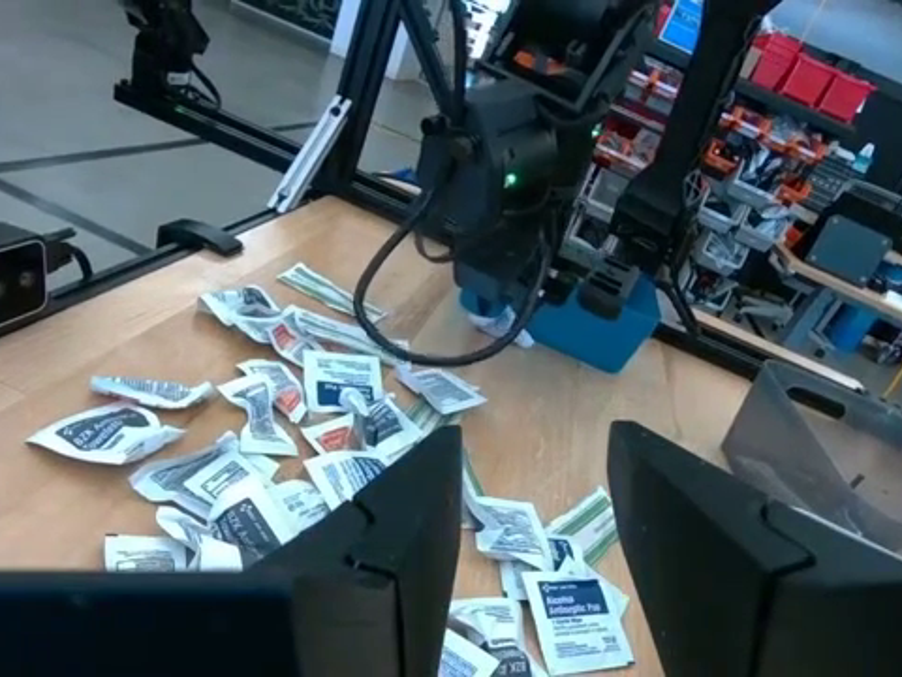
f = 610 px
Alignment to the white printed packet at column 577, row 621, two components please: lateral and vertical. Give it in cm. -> Right 3.9 centimeters / down 17.7 centimeters.
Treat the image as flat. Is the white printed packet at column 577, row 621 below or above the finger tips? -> Below.
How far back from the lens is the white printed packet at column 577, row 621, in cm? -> 29.8 centimeters.
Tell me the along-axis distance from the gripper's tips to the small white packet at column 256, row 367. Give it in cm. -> 25.1 centimeters.
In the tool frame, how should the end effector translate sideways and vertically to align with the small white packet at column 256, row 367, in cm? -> Left 14.7 centimeters / down 9.1 centimeters.
